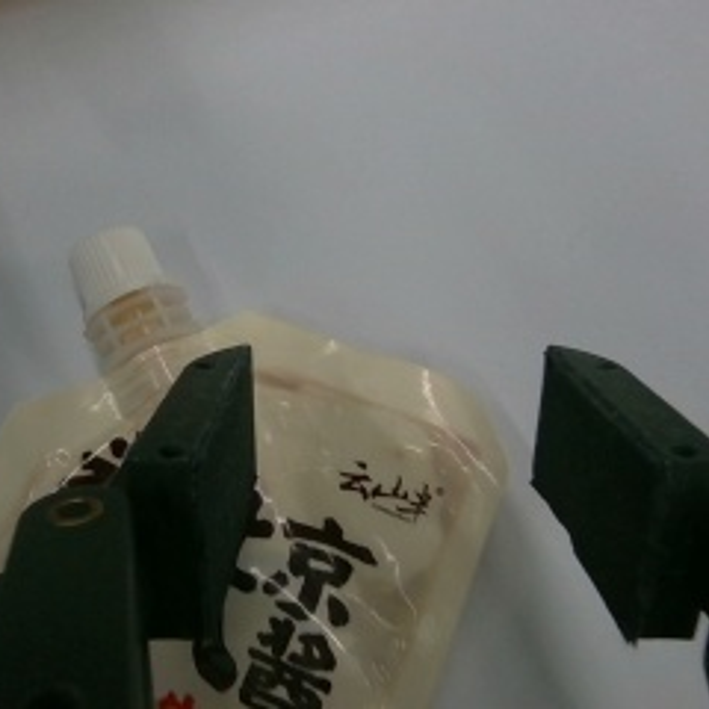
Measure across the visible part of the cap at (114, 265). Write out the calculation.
Actual size ≈ 1.9 cm
Edge pixels: (75, 285), (152, 248)
Size in the image = √((152 − 75)² + (285 − 248)²) = 85 px
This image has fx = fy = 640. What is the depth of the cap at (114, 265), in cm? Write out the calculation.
Depth = focal length × actual size ÷ size in the image = 640 × 1.9 ÷ 85 = 14.3 cm
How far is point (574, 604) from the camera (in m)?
0.12
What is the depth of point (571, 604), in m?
0.12
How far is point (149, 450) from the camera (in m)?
0.07
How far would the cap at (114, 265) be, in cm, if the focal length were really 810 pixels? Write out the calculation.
Depth = focal length × actual size ÷ size in the image = 810 × 1.9 ÷ 85 = 18.1 cm
